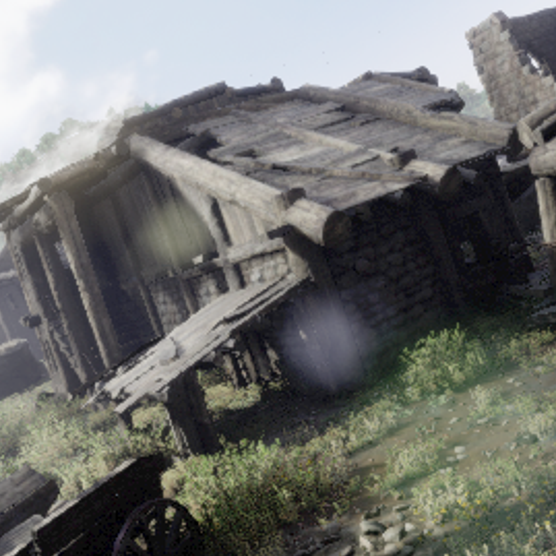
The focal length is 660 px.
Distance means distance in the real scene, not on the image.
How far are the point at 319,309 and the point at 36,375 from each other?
66.3 ft

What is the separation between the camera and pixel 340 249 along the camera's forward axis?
10.8m

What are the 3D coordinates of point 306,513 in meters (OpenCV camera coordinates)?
(0.27, 2.34, 6.57)

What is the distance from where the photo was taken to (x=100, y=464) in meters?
9.89

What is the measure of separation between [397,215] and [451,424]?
15.7 ft

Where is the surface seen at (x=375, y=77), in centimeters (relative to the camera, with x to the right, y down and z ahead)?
(252, -533, 1778)

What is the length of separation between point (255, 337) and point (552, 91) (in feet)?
68.8

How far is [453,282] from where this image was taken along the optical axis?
1172cm

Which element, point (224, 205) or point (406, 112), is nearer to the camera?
point (224, 205)

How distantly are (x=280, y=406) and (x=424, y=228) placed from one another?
399 centimetres

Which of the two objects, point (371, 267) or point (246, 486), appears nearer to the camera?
point (246, 486)

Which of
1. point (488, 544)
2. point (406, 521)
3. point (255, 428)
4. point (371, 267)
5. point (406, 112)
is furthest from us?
point (406, 112)

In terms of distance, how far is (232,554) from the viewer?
597cm

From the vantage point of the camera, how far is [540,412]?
7.08 metres

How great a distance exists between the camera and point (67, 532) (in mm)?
5278

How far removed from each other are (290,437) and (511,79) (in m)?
24.9

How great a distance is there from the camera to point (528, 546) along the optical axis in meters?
4.66

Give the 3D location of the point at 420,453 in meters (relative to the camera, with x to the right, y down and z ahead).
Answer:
(1.47, 1.83, 6.99)

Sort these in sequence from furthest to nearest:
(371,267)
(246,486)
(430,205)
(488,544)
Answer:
(430,205), (371,267), (246,486), (488,544)

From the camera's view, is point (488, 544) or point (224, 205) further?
point (224, 205)

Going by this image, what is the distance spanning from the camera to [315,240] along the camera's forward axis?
994cm

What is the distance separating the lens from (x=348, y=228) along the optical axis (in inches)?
393

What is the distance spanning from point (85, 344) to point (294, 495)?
10.0m
